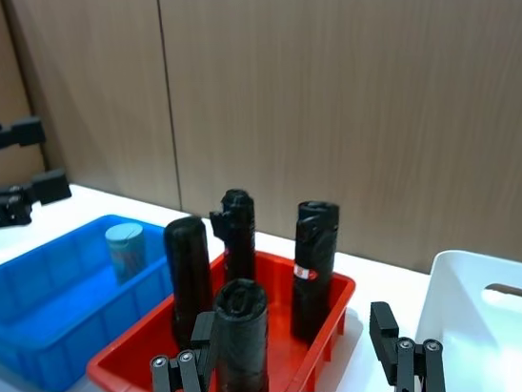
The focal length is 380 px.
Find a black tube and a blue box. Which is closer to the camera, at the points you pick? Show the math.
Black tube: pixel (186, 233), depth ≈ 35.3 cm
Blue box: pixel (56, 305), depth ≈ 49.4 cm
Depths: 35.3 < 49.4
Answer: black tube
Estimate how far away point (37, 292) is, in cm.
49.6
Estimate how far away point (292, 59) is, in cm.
54.7
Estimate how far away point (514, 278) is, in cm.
39.9
